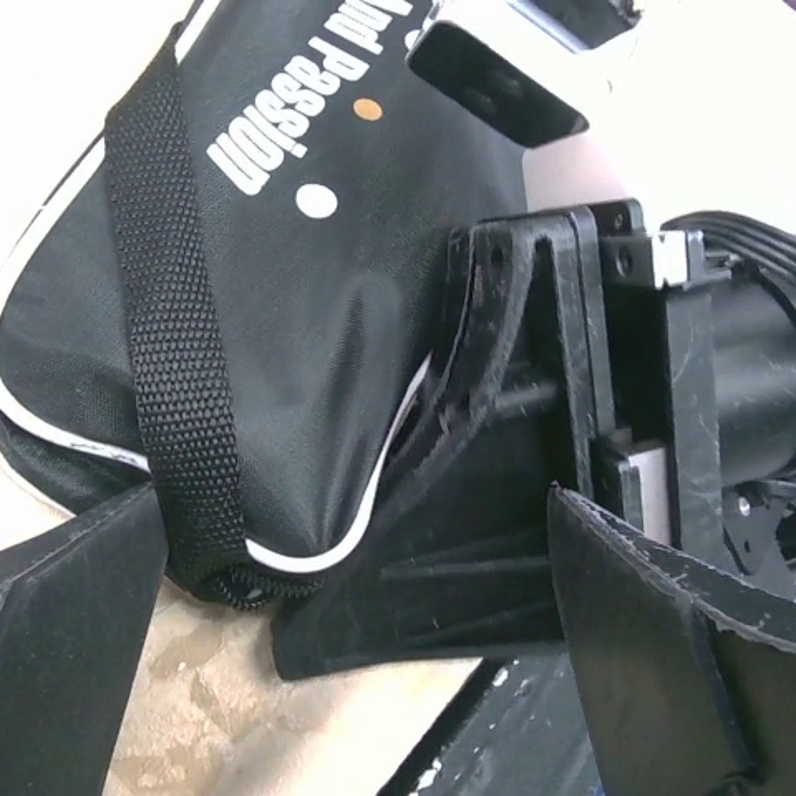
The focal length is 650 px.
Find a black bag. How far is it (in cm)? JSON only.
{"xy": [214, 319], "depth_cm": 14.0}
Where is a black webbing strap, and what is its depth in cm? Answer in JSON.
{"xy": [156, 216], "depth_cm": 14.4}
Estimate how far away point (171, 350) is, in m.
0.14
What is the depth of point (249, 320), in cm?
14.5
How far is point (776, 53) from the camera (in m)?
0.52
